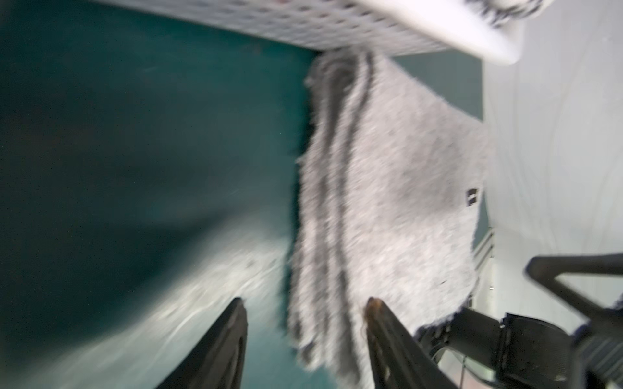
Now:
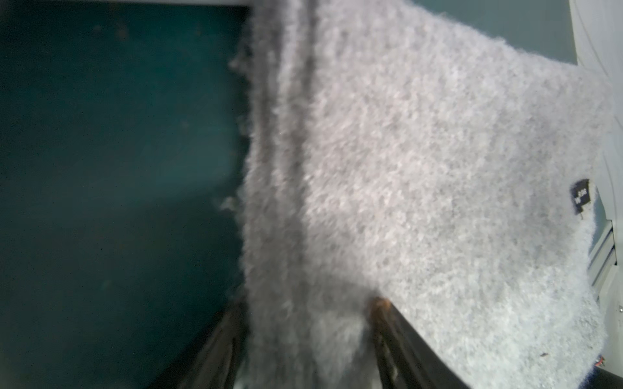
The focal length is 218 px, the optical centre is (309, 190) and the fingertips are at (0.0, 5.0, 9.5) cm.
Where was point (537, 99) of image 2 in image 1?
[454, 134]
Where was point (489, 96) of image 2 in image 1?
[431, 128]
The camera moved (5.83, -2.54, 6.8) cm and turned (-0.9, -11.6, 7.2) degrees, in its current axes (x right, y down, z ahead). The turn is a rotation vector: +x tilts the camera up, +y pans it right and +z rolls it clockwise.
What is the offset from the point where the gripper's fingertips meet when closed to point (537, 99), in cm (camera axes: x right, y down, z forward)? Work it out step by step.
In image 1: (454, 134)
Lens distortion: small, but non-square pixels can throw off triangulation
Estimated depth ≈ 12.5 cm
Right of the camera ≈ 13.1 cm
Down from the camera ≈ -5.0 cm
From the fingertips = (right, down, depth) − fingertips = (13.1, -5.0, 12.5) − (0.0, 5.0, 9.5) = (13.1, -10.0, 3.0) cm
Is that point where the fingertips would close? no
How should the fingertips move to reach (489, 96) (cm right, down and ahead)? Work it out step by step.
In image 1: (431, 128)
Lens distortion: small
With the camera's turn undone = (431, 128) rotated by (0.9, 11.6, -7.2) degrees = (487, 95)
Shift in x = 487 − 489 = -2 px, too small to triangulate
Estimated depth ≈ 11.0 cm
Right of the camera ≈ 9.1 cm
Down from the camera ≈ -4.5 cm
From the fingertips = (right, down, depth) − fingertips = (9.1, -4.5, 11.0) − (0.0, 5.0, 9.5) = (9.1, -9.5, 1.5) cm
Is that point where the fingertips would close? no
